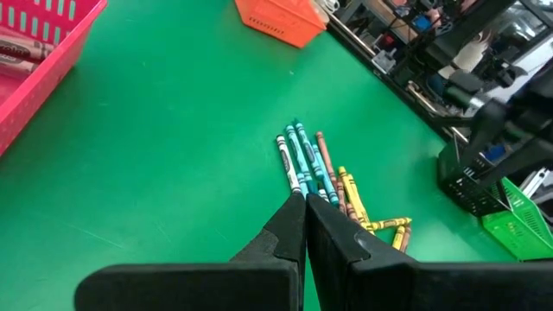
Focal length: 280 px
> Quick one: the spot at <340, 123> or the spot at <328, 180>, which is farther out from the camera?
The spot at <340, 123>.
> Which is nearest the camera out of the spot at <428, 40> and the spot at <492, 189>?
The spot at <492, 189>.
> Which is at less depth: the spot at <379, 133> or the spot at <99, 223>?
The spot at <99, 223>.
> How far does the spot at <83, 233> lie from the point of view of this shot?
16.1cm.
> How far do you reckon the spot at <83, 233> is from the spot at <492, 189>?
60.3cm.
